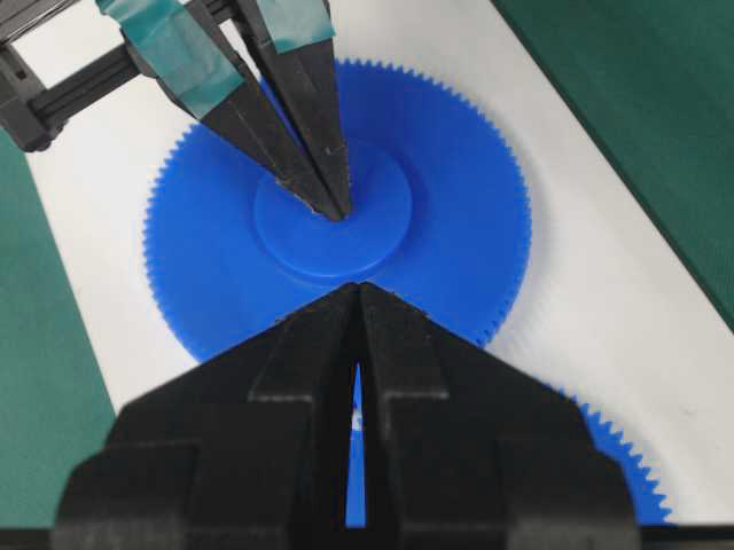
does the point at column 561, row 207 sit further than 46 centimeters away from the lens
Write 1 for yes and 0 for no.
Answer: 0
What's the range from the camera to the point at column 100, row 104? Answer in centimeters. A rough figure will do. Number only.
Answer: 35
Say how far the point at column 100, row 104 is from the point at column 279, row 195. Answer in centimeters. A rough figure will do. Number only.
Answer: 11
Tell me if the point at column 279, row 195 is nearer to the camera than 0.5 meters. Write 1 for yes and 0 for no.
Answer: 1
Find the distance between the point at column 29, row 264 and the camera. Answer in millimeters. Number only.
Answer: 327
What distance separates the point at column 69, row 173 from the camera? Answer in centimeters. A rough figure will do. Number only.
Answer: 34
